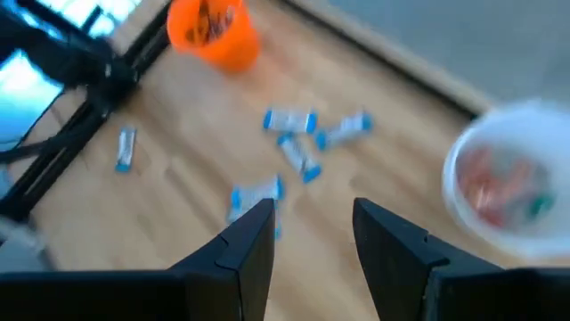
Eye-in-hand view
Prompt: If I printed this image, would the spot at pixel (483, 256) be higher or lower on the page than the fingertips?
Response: lower

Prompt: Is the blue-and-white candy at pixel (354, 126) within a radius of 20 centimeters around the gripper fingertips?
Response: no

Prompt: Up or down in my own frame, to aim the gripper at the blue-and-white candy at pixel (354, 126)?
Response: down

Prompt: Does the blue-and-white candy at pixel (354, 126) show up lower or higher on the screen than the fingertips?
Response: higher

